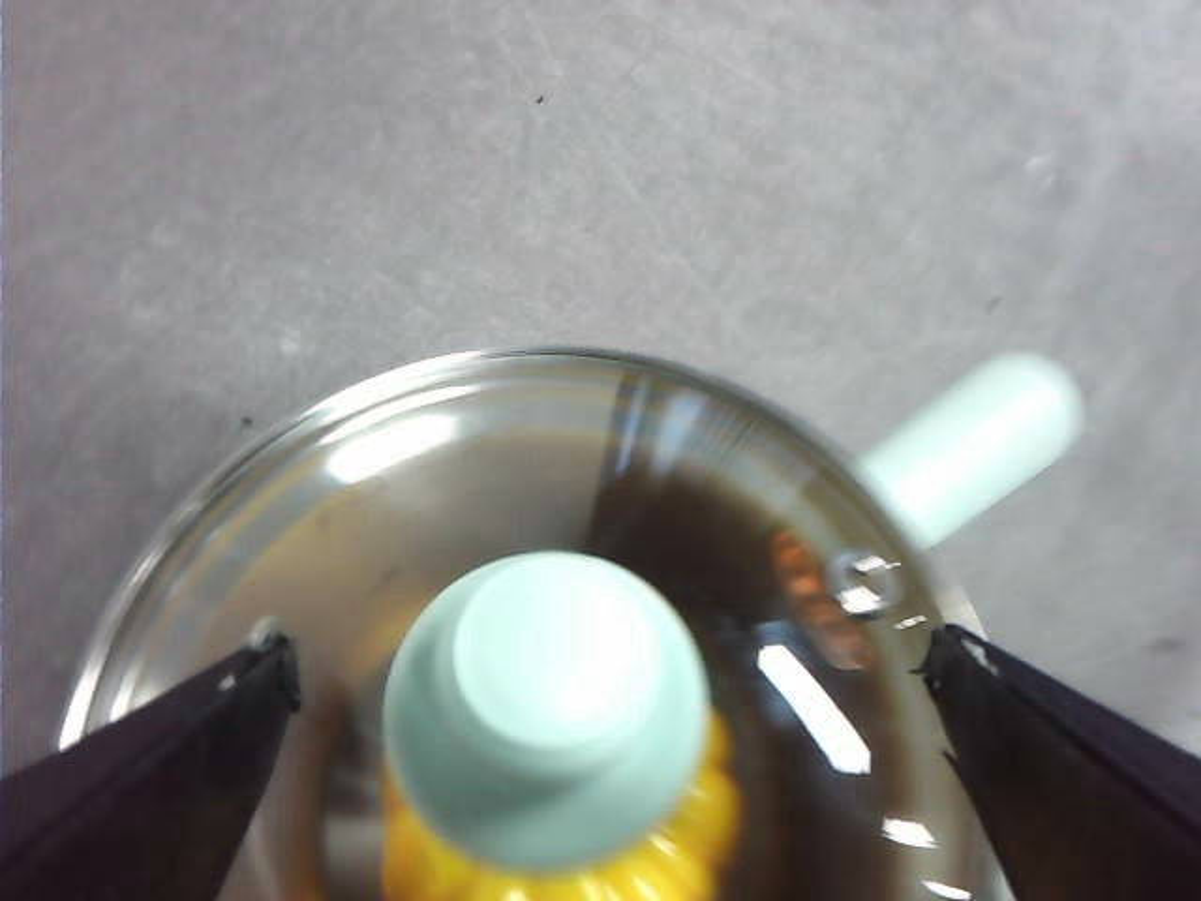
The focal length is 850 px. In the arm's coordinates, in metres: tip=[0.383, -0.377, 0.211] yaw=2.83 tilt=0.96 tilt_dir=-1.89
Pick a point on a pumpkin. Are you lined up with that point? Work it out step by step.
Pumpkin: at (695, 834)
Spot straight below the gripper: (621, 656)
Error right in the picture ≈ 0.012 m
Error up in the picture ≈ -0.017 m
Picture right, in the arm's axes = (cos(yaw), sin(yaw)) = (cos(2.83), sin(2.83)) = (-0.952, 0.307)
Picture up, in the arm's axes = (-sin(yaw), cos(yaw)) = (-0.307, -0.952)
Move = error right * picture right + error up * picture up = 0.012 * (-0.952, 0.307) + (-0.017) * (-0.307, -0.952) = (-0.006, 0.020) m
Goal = tip + move = (0.383, -0.377) + (-0.006, 0.020) = (0.377, -0.357) m
Length of the move = sqrt((-0.006)^2 + 0.020^2) = 0.021 m
Lined up (within 0.02 m)? 0.021 >= 0.02, so no
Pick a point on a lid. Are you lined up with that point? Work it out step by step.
Lid: at (471, 472)
Spot straight below the gripper: (621, 656)
Error right in the picture ≈ -0.030 m
Error up in the picture ≈ 0.051 m
Picture right, in the arm's axes = (cos(yaw), sin(yaw)) = (cos(2.83), sin(2.83)) = (-0.952, 0.307)
Picture up, in the arm's axes = (-sin(yaw), cos(yaw)) = (-0.307, -0.952)
Move = error right * picture right + error up * picture up = -0.030 * (-0.952, 0.307) + 0.051 * (-0.307, -0.952) = (0.013, -0.058) m
Goal = tip + move = (0.383, -0.377) + (0.013, -0.058) = (0.396, -0.435) m
Length of the move = sqrt(0.013^2 + (-0.058)^2) = 0.059 m
Lined up (within 0.02 m)? 0.059 >= 0.02, so no
